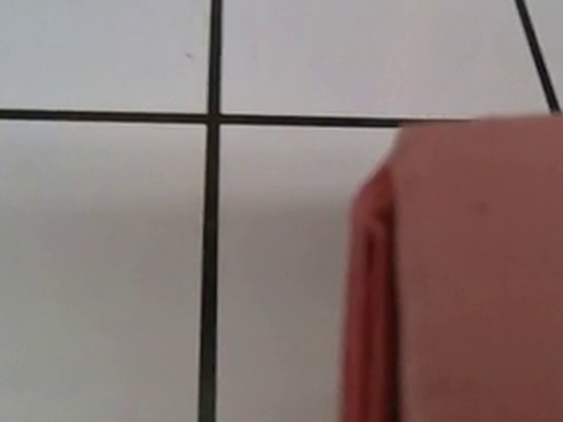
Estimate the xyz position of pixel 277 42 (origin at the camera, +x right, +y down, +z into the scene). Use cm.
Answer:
(-0.1, -5.0, 23.9)

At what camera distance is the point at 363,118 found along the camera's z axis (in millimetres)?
222

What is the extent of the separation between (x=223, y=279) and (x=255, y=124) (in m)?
0.051

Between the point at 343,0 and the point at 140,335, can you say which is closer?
the point at 140,335

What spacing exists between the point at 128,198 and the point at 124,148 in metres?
0.017

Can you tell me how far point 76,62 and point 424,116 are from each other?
0.321 ft

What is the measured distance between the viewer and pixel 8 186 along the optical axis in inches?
7.96

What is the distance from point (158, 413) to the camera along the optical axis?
16.7 cm

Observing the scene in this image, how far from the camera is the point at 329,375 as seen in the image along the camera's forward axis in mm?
173

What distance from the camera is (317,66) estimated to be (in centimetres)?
23.4

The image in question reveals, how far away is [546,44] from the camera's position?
9.71 inches

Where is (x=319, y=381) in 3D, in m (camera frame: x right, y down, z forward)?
(0.008, 0.037, 0.172)

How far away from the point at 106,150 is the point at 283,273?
0.058 m

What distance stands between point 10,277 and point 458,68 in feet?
0.451

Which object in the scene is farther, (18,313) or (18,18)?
(18,18)

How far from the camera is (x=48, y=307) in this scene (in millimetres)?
182

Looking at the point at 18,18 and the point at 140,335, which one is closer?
the point at 140,335

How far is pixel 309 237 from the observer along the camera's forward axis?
7.72 inches

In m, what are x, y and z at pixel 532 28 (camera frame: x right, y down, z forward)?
(0.082, -0.060, 0.251)

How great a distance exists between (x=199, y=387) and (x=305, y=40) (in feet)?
0.379

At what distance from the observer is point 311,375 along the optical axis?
173 mm
